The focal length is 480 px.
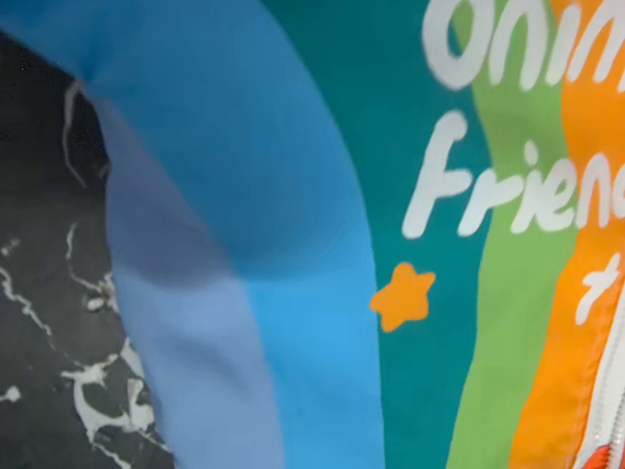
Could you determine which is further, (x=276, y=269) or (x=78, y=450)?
(x=78, y=450)

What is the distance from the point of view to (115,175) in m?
0.12

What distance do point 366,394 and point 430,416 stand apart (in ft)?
0.10

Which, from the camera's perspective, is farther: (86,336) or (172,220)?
(86,336)

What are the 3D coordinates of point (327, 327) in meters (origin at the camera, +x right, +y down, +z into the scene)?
(0.005, 0.025, 0.139)

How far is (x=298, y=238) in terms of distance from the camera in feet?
0.42

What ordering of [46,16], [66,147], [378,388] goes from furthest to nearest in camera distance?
[378,388] > [66,147] > [46,16]

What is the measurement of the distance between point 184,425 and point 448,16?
0.401 ft

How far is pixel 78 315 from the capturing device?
0.472 feet

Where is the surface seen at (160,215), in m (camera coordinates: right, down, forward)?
(-0.033, -0.004, 0.122)

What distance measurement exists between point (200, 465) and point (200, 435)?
0.033ft

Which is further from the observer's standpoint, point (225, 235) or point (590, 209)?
point (590, 209)

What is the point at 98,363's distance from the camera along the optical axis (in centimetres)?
15.0

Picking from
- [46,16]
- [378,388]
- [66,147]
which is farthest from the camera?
[378,388]

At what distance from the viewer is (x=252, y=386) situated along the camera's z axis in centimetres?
14.1

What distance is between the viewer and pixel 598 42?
0.410ft

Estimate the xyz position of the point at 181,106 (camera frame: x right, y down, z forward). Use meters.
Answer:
(-0.026, -0.025, 0.112)

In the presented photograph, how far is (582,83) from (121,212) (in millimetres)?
126

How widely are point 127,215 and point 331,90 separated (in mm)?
54

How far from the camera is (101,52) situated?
0.355 ft

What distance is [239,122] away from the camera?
11.5cm

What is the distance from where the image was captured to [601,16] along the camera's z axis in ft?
0.40
